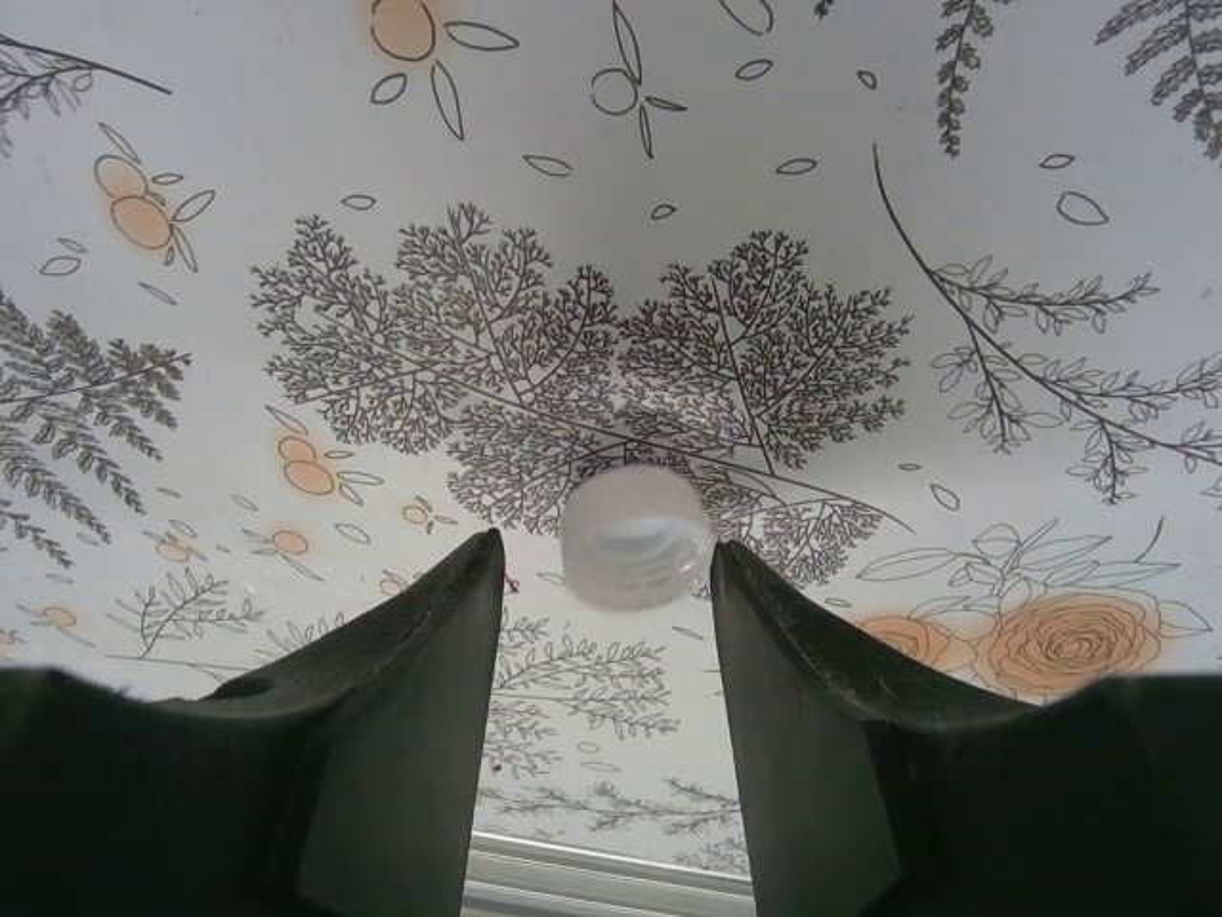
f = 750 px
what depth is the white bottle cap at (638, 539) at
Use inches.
6.0 inches.
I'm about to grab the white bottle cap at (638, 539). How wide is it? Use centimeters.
3.2 centimeters.
